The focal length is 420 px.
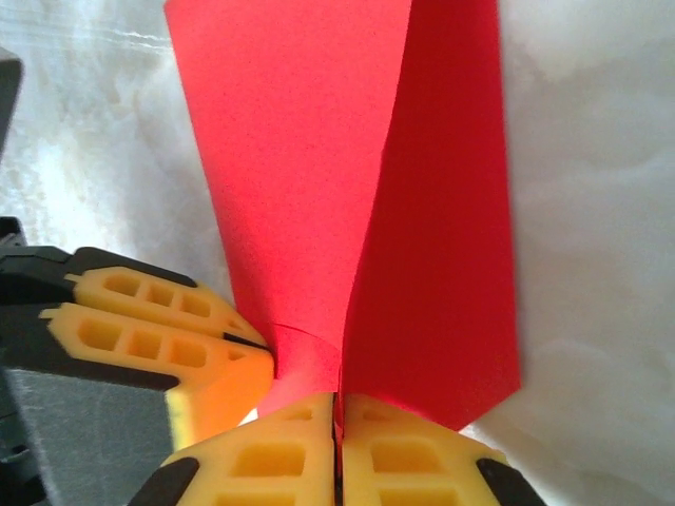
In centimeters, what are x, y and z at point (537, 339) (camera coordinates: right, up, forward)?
(3.7, -1.5, 7.7)

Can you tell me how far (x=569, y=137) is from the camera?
6.6 centimetres

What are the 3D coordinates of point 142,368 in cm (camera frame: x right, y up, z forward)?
(-4.9, -2.8, 10.4)

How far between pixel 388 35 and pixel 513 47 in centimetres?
2.5

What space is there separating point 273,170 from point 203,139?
0.036m

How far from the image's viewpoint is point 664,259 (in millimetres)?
61

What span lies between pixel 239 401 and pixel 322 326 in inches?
1.41

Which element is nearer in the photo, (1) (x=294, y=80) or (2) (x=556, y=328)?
(2) (x=556, y=328)

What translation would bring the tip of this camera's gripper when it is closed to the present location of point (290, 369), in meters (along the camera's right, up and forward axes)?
(-0.016, -0.001, 0.040)

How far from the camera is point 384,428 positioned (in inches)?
2.87

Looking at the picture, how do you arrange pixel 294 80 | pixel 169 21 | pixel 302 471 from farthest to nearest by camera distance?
pixel 169 21, pixel 294 80, pixel 302 471

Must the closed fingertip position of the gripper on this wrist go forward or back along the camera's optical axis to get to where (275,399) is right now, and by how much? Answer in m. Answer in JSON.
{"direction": "forward", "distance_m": 0.049}

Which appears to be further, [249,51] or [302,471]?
[249,51]

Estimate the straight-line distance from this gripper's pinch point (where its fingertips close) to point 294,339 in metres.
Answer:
0.039

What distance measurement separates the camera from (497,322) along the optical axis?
78 mm

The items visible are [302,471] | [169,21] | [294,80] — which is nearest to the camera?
[302,471]

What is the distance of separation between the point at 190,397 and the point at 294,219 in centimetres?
5.4

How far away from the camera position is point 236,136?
12.4 centimetres

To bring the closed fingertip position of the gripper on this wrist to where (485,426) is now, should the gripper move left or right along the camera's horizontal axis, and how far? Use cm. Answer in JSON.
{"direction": "right", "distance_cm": 3.1}

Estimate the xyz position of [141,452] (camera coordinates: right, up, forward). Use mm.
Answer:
(-52, -52, 109)

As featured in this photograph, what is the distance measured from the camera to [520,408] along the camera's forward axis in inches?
3.25

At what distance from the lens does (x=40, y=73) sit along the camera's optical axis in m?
0.235

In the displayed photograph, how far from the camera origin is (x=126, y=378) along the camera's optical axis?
9.9 centimetres

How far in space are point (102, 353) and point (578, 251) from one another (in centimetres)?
10.7

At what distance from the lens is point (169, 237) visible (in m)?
0.172

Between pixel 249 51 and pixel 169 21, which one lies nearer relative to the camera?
pixel 249 51
